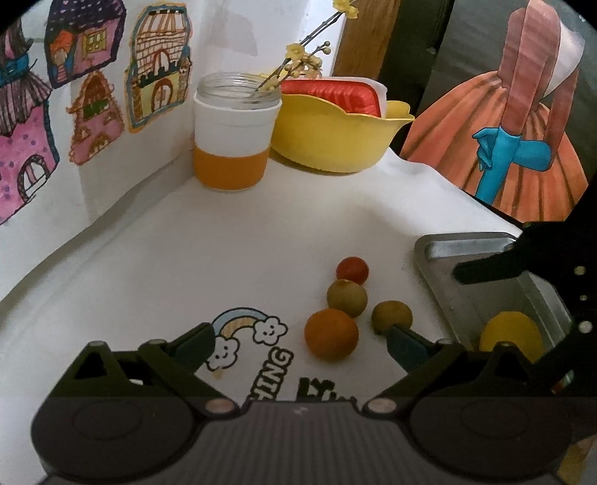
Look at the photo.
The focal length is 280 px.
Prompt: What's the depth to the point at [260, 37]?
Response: ~26cm

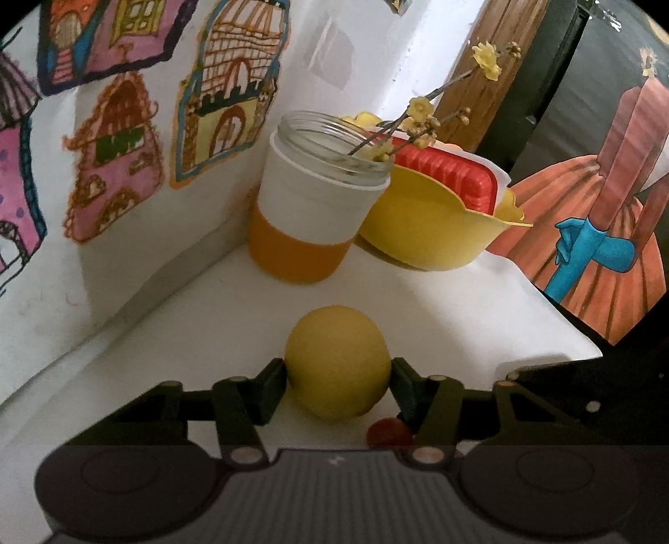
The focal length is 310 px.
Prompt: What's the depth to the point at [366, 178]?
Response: ~17cm

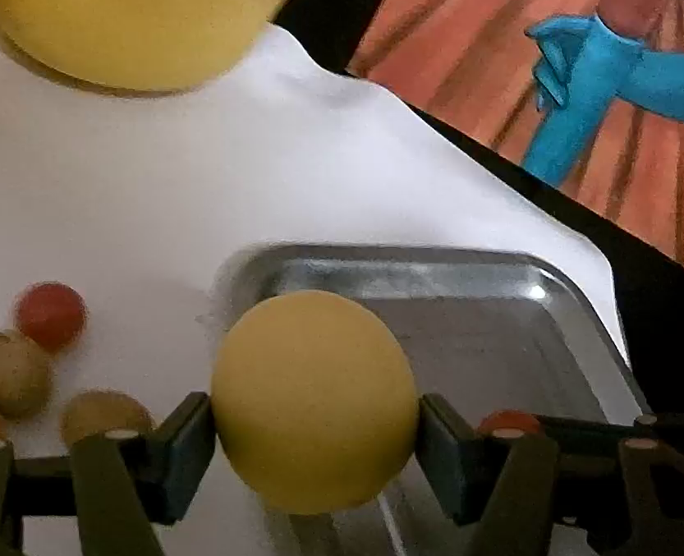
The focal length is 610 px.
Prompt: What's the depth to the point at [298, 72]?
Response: ~42cm

